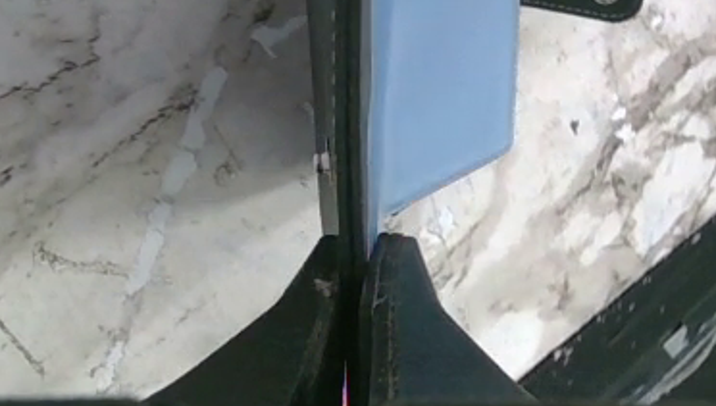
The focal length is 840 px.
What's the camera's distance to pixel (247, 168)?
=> ~0.229 m
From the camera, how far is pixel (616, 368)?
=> ~0.373 m
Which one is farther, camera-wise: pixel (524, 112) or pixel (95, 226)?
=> Pixel (524, 112)
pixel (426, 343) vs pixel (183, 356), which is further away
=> Pixel (183, 356)
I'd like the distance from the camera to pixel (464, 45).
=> ~0.214 m
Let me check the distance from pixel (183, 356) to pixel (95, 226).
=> ~0.050 m
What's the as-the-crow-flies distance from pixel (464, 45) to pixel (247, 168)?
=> ~0.067 m
